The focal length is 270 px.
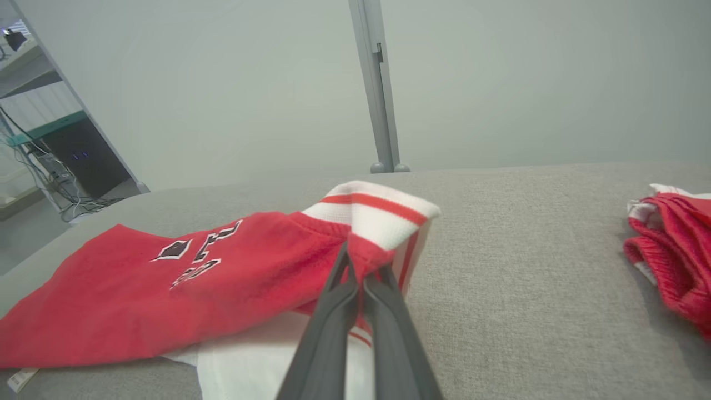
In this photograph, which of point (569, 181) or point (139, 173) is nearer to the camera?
point (569, 181)

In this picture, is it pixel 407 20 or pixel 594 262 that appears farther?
pixel 407 20

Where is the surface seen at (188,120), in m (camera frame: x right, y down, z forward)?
(-0.502, -0.306, 0.824)

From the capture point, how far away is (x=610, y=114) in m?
0.489

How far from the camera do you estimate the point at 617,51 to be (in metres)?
0.433

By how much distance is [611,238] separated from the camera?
212 mm

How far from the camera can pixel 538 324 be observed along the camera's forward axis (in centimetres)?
16.9

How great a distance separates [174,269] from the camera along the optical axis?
233 mm

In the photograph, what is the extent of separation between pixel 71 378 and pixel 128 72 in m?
0.907

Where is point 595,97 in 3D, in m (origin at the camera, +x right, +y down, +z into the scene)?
(0.440, -0.226, 0.482)

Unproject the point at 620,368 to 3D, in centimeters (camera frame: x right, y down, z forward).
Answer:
(14.5, 8.0, 14.1)

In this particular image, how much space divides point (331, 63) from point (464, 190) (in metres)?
0.470

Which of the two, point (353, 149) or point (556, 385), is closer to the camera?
point (556, 385)

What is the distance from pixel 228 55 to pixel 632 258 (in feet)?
2.703

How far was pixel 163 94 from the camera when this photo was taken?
79.3 cm

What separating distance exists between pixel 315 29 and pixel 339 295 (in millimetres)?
665

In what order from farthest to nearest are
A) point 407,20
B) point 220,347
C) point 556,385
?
point 407,20, point 220,347, point 556,385

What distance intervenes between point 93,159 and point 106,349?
7.976 feet

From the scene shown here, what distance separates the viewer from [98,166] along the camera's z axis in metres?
1.948

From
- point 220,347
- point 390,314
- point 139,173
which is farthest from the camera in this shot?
point 139,173

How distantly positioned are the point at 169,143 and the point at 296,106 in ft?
1.672

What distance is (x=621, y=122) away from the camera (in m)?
0.490

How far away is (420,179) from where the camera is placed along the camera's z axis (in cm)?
36.4
